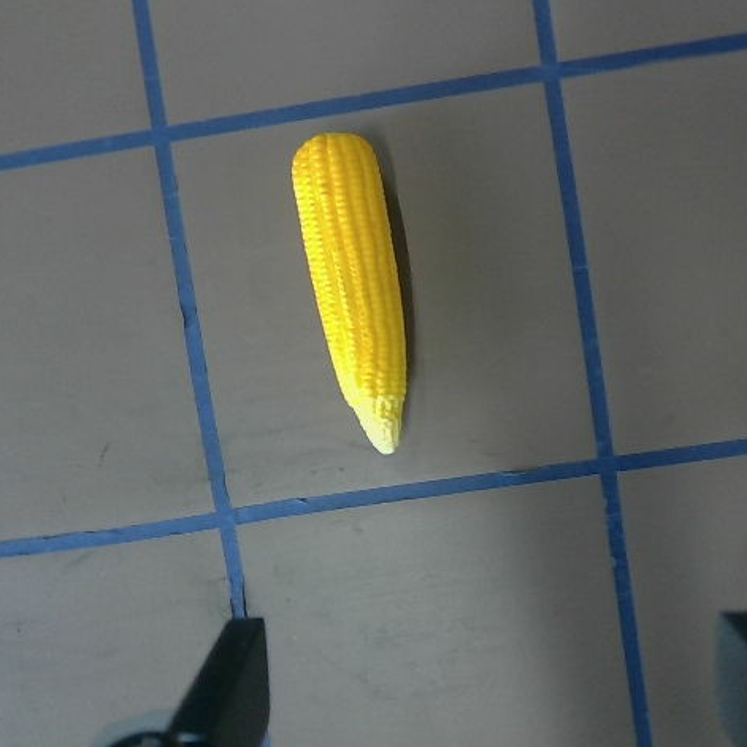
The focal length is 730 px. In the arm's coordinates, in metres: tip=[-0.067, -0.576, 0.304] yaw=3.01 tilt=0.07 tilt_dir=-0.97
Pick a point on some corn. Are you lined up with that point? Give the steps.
Corn: at (337, 175)
Where the gripper would land: (471, 438)
Error right in the image ≈ -0.072 m
Error up in the image ≈ 0.150 m
Image right, in the arm's axes = (cos(yaw), sin(yaw)) = (cos(3.01), sin(3.01)) = (-0.991, 0.131)
Image up, in the arm's axes = (-sin(yaw), cos(yaw)) = (-0.131, -0.991)
Move = error right · image right + error up · image up = -0.072 · (-0.991, 0.131) + 0.150 · (-0.131, -0.991) = (0.052, -0.158) m
New position = tip + move = (-0.067, -0.576) + (0.052, -0.158) = (-0.015, -0.734) m
Length of the move = √(0.052² + (-0.158)²) = 0.166 m
Lined up (within 0.02 m)? 0.166 ≥ 0.02, so no
